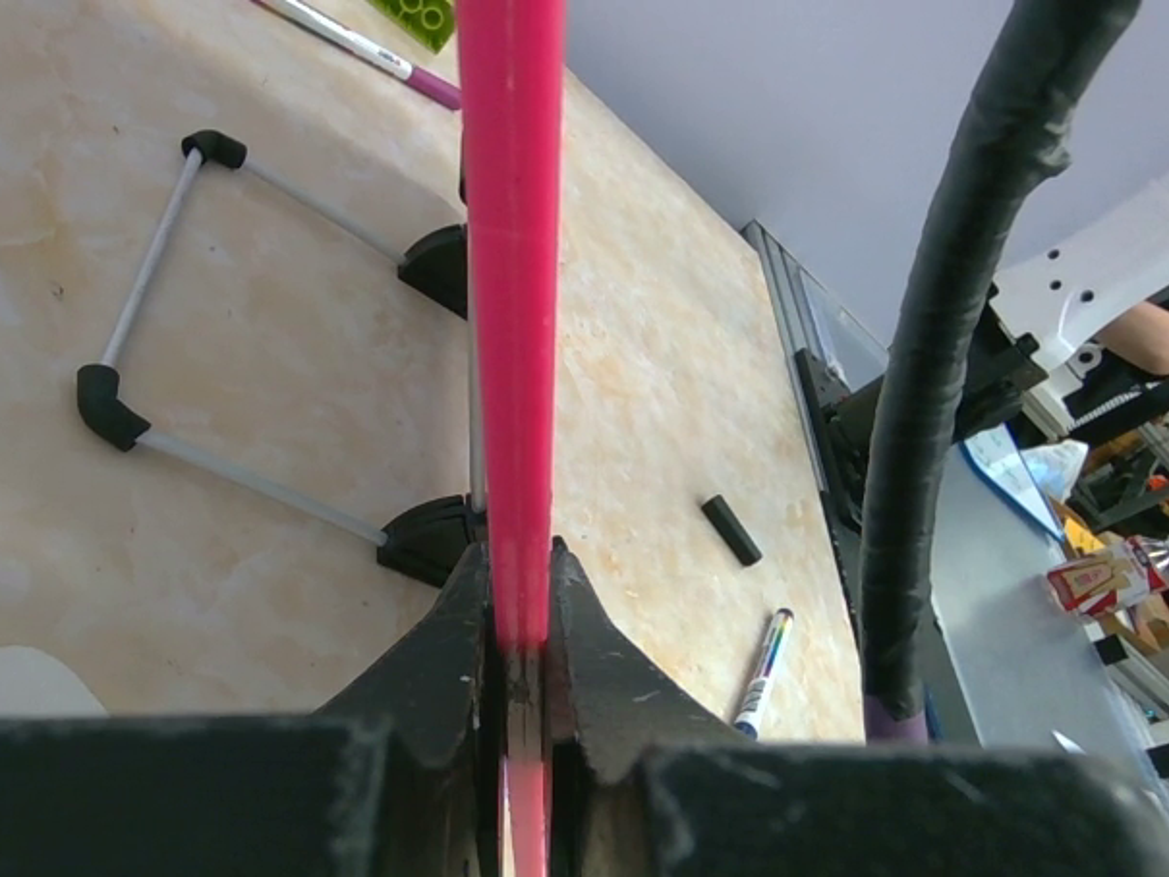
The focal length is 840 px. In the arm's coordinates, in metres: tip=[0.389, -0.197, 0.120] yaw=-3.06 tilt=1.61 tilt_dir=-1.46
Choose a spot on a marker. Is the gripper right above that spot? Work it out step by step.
Marker: at (426, 82)
Spot straight below the gripper: (263, 769)
Error right in the image ≈ 0.003 m
Error up in the image ≈ 0.408 m
Image right, in the arm's axes = (cos(yaw), sin(yaw)) = (cos(-3.06), sin(-3.06)) = (-0.997, -0.082)
Image up, in the arm's axes = (-sin(yaw), cos(yaw)) = (0.082, -0.997)
Move = error right × image right + error up × image up = 0.003 × (-0.997, -0.082) + 0.408 × (0.082, -0.997) = (0.030, -0.407) m
Goal = tip + move = (0.389, -0.197) + (0.030, -0.407) = (0.419, -0.604) m
Length of the move = √(0.030² + (-0.407)²) = 0.408 m
Lined up (within 0.02 m)? 0.408 ≥ 0.02, so no
